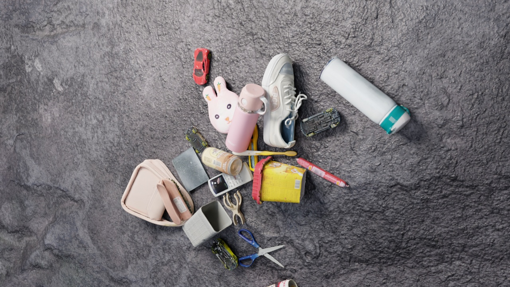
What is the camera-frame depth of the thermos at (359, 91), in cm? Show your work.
Opposite edges: (326, 63), (404, 126)
True size across the line of sight ≈ 23.3 cm
Size in the image = sqrt((404 - 326)^2 + (126 - 63)^2) = 100 px
Focal length ≈ 370 px
Depth = focal length * true size / size in the image = 370 * 23.3 / 100 = 86.2 cm
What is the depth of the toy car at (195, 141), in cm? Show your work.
Opposite edges: (188, 129), (203, 150)
True size across the line of sight ≈ 8.0 cm
Size in the image = sqrt((203 - 188)^2 + (150 - 129)^2) = 26 px
Depth = focal length * true size / size in the image = 370 * 8.0 / 26 = 113.8 cm
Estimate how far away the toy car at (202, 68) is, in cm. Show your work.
Opposite edges: (203, 48), (200, 85)
True size across the line of sight ≈ 11.0 cm
Size in the image = sqrt((203 - 200)^2 + (85 - 48)^2) = 37 px
Depth = focal length * true size / size in the image = 370 * 11.0 / 37 = 110.0 cm
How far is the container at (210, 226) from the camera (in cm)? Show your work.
Opposite edges: (186, 235), (225, 210)
True size across the line of sight ≈ 14.0 cm
Size in the image = sqrt((225 - 186)^2 + (235 - 210)^2) = 46 px
Depth = focal length * true size / size in the image = 370 * 14.0 / 46 = 112.6 cm
